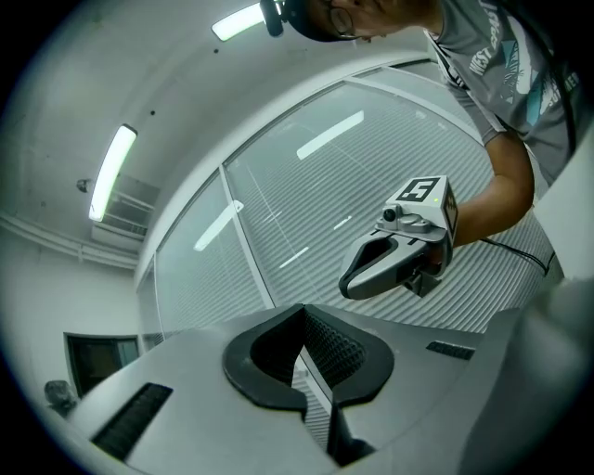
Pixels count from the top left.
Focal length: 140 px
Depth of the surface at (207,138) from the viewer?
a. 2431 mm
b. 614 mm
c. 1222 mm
c.
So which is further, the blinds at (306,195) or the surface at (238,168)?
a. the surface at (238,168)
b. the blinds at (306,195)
a.
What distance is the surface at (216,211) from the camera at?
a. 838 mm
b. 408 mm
a.
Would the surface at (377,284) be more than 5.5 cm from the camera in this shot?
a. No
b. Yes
b.
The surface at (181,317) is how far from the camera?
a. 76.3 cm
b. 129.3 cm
a.
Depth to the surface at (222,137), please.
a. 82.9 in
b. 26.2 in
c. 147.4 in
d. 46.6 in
d.
